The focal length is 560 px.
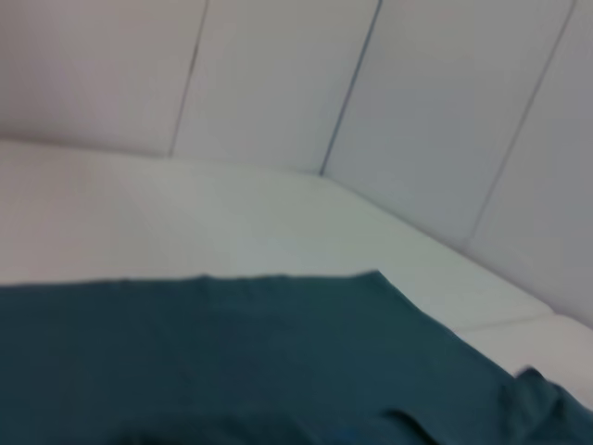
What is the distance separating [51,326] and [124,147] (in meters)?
0.571

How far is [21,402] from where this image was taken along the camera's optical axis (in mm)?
357

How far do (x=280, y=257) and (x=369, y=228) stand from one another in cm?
30.4

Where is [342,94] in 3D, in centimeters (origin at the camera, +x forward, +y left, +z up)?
(121.7, -11.1, 28.5)

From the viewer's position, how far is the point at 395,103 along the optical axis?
1143 millimetres

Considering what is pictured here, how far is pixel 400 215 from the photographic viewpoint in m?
1.131

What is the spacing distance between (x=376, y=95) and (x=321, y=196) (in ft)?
0.830

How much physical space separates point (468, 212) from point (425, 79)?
0.899ft

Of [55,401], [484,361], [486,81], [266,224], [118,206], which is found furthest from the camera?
[486,81]

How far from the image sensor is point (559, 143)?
909mm

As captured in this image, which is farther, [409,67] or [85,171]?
[409,67]

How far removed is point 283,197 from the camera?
1.014m

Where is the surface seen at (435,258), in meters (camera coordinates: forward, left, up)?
(0.957, -0.244, -0.054)

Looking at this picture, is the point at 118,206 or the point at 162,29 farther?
the point at 162,29

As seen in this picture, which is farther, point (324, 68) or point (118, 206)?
point (324, 68)

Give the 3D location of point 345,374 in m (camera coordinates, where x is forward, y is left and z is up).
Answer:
(0.511, -0.049, -0.133)

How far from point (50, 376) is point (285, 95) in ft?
2.742

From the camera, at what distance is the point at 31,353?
0.404 metres

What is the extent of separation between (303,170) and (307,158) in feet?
0.093

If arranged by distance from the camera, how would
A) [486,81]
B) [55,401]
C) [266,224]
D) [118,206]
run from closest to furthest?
[55,401] < [118,206] < [266,224] < [486,81]

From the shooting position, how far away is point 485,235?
3.288 feet

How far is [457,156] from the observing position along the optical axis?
1041 mm

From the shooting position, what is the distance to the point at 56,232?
608 mm
